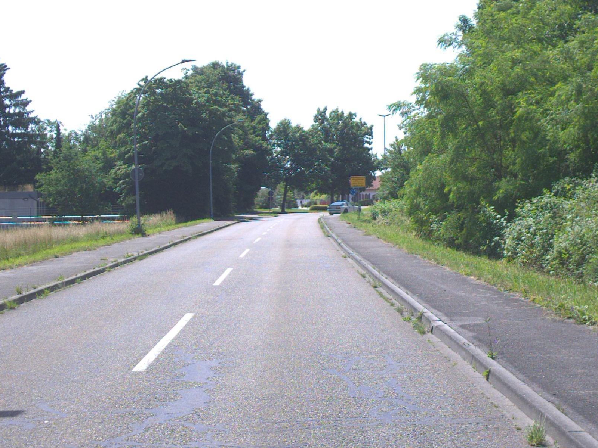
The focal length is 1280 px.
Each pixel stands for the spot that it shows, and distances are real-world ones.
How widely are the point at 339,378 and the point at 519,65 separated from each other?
26557 mm

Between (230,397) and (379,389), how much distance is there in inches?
48.0

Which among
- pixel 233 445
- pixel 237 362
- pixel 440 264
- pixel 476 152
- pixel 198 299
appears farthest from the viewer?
pixel 476 152

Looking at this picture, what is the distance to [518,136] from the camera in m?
36.0

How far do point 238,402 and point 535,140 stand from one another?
106 feet

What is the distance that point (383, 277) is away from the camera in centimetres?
2549

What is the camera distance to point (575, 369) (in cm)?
1067

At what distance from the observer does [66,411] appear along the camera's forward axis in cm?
927

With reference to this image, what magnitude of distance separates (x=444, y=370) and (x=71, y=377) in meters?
3.35

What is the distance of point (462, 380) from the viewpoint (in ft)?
35.6

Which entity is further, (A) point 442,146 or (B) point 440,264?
(A) point 442,146

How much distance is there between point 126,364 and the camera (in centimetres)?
1193

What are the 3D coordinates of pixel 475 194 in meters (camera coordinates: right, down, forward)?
(5.12, -0.85, 37.02)

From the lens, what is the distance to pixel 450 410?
9.35 meters

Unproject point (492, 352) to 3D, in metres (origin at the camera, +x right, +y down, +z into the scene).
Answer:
(1.83, 1.21, 12.08)

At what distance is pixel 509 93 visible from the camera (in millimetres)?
36316

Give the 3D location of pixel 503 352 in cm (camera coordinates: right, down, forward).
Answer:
(188, 117, 1177)

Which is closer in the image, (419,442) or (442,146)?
(419,442)

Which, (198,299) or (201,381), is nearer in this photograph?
(201,381)

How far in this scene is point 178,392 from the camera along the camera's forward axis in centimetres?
1032

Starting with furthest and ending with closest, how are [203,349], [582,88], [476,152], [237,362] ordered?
1. [476,152]
2. [582,88]
3. [203,349]
4. [237,362]

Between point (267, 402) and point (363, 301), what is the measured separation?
1000cm

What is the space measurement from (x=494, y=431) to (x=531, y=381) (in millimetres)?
1781
